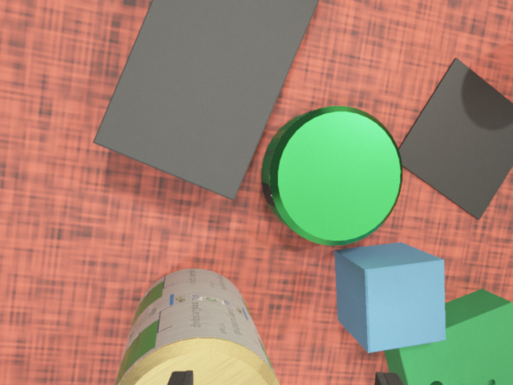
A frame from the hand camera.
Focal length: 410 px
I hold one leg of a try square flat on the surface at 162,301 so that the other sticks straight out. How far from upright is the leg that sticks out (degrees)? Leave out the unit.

90

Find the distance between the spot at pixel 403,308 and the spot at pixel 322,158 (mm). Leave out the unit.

101

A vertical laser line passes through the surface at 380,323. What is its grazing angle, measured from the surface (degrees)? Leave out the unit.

90

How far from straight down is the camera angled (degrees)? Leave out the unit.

12

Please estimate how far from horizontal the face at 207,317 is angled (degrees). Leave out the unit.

90

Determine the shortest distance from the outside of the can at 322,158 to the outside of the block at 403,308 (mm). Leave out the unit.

11

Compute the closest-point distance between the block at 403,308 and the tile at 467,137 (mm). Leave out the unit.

45

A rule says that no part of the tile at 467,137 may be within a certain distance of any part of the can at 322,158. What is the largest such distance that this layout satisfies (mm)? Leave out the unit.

10

